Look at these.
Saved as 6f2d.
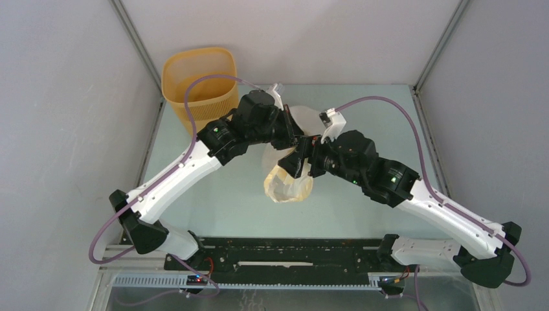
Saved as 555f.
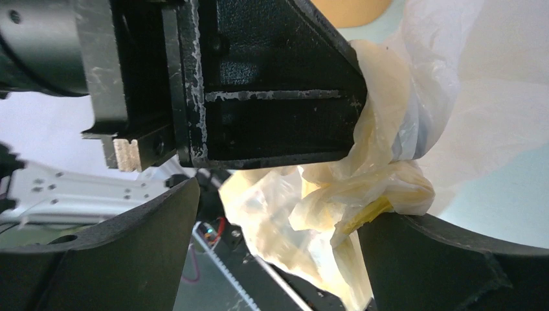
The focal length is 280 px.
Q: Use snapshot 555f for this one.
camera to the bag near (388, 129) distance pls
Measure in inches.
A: approx. 3.8in
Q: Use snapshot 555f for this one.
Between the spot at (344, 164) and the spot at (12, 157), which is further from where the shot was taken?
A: the spot at (12, 157)
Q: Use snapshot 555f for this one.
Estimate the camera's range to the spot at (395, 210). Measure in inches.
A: approx. 4.0in
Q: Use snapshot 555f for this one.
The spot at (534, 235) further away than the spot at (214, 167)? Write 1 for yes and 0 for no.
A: 1
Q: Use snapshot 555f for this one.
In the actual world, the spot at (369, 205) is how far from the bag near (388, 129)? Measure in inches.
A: approx. 1.1in
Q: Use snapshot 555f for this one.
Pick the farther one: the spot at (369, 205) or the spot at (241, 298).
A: the spot at (241, 298)
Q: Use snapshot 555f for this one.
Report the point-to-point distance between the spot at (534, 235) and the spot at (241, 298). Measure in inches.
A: approx. 17.5in
